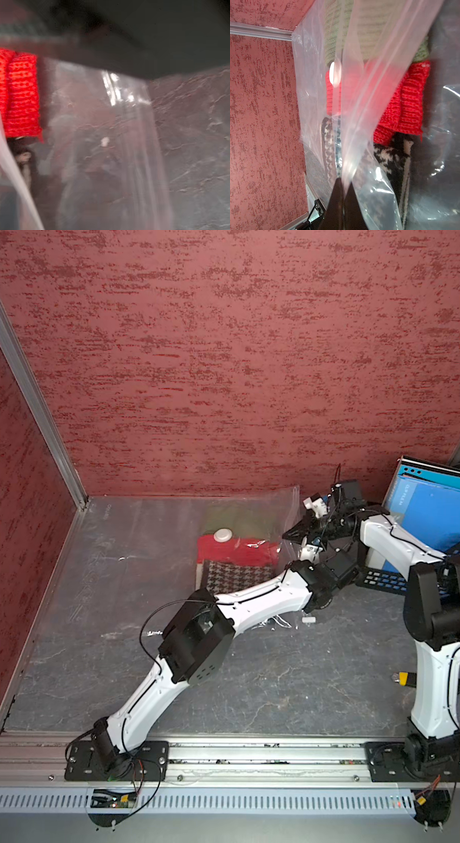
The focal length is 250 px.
* **the spot at (159, 139) to the vacuum bag at (115, 157) dist:** 36mm
* **camera range to the vacuum bag at (115, 157):** 200mm
* **the spot at (49, 200) depth value:** 189mm
* **Euclidean distance the spot at (49, 200) to the spot at (166, 141):** 99mm
* **the spot at (220, 213) depth from viewpoint:** 185mm
* **est. distance the spot at (217, 98) to the spot at (220, 213):** 78mm
